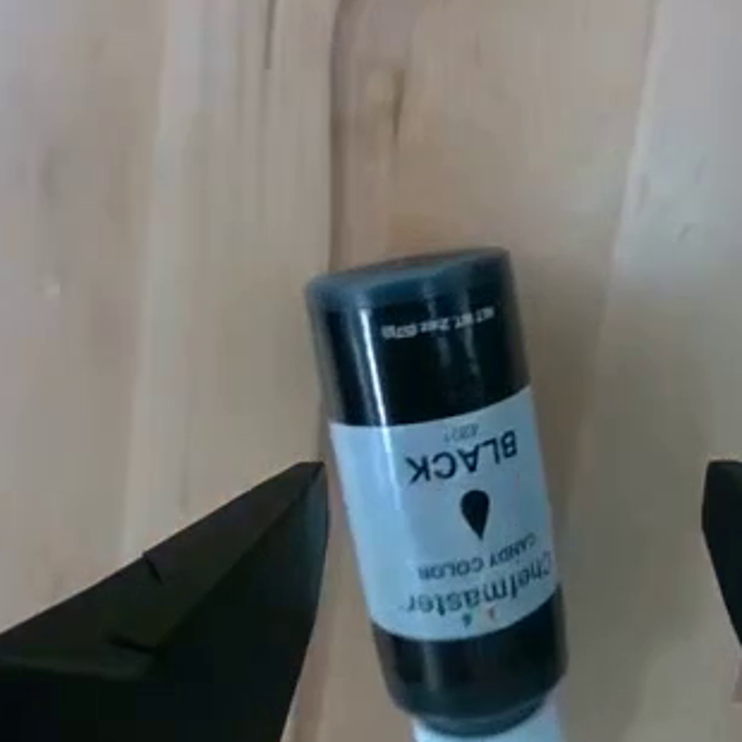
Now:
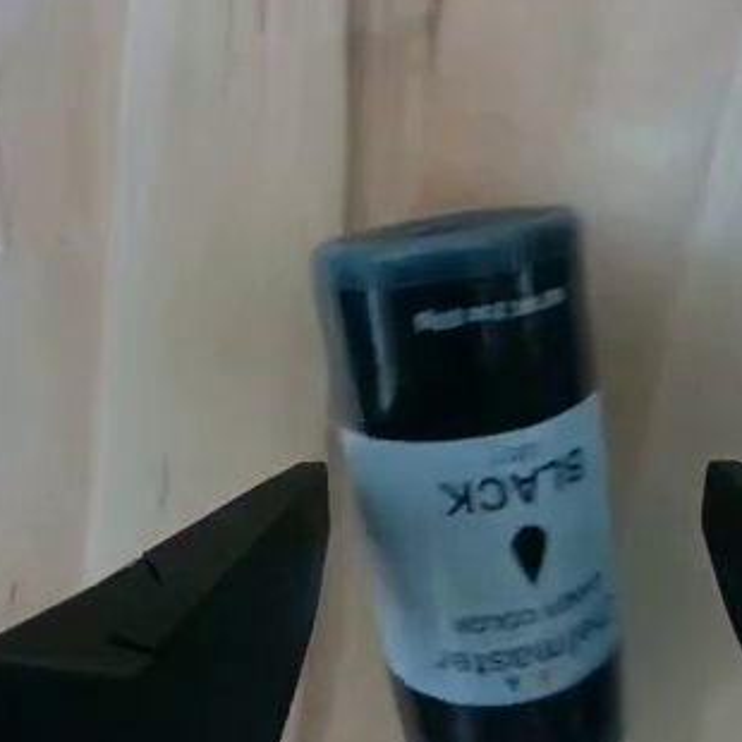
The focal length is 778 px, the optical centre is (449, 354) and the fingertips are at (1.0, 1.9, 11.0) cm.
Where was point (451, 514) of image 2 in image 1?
[413, 481]
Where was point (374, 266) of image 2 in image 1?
[350, 293]
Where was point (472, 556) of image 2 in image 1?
[430, 515]
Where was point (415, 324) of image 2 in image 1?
[382, 335]
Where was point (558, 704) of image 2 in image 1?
[504, 638]
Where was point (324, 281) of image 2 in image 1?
[314, 306]
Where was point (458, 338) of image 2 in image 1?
[414, 345]
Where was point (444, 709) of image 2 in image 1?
[412, 646]
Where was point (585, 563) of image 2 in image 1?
[521, 522]
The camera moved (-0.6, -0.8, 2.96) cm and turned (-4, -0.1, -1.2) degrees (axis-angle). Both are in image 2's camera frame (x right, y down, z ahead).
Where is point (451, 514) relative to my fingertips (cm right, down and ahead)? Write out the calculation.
Match in image 1: (413, 481)
Lens distortion: small
With the camera's turn undone = (413, 481) rotated by (4, 0.1, 1.2) degrees = (413, 425)
Shift in y = 425 - 514 = -89 px
Pixels from centre = 425 - 354 = 71 px
Depth = (focal length * move down - pixels from centre * move ahead) / shift = (778 * (-0.8) - 71 * 2.96) / (-89) = (-622.4 - 210.16) / (-89) = -832.56 / (-89) = 9.4 cm
Right of the camera = (x - centre x) * depth / focal length = (451 - 449) * 9.4 / 778 = 0.0 cm
Down from the camera = (y - centre y) * depth / focal length = (514 - 354) * 9.4 / 778 = 1.9 cm
Offset = (right, down, depth) - fingertips = (0.0, 1.9, 9.4) - (1.0, 1.9, 11.0) = (-1.0, 0.0, -1.6) cm
Between the fingers? yes
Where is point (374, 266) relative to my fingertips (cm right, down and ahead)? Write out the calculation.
Match in image 1: (350, 293)
Lens distortion: small
With the camera's turn undone = (350, 293) rotated by (4, 0.1, 1.2) degrees = (352, 236)
Shift in y = 236 - 266 = -30 px
Pixels from centre = 236 - 354 = -118 px
Depth = (focal length * move down - pixels from centre * move ahead) / shift = (778 * (-0.8) - (-118) * 2.96) / (-30) = (-622.4 - (-349.28)) / (-30) = -273.12 / (-30) = 9.1 cm
Right of the camera = (x - centre x) * depth / focal length = (374 - 449) * 9.1 / 778 = -0.9 cm
Down from the camera = (y - centre y) * depth / focal length = (266 - 354) * 9.1 / 778 = -1.0 cm
Offset = (right, down, depth) - fingertips = (-0.9, -1.0, 9.1) - (1.0, 1.9, 11.0) = (-1.9, -2.9, -1.9) cm
Between the fingers? no
